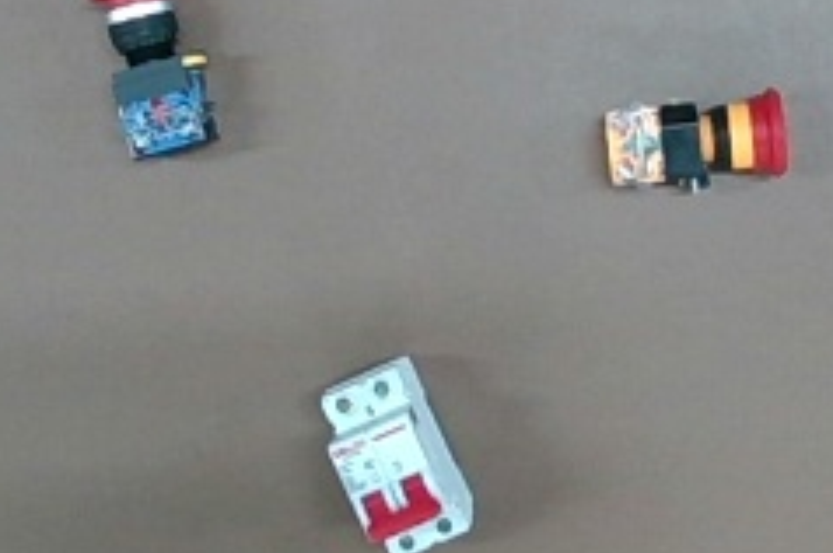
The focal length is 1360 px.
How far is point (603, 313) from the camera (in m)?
0.610
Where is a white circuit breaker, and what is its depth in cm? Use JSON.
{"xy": [407, 488], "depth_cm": 54.8}
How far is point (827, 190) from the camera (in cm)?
60.6
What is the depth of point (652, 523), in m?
0.614
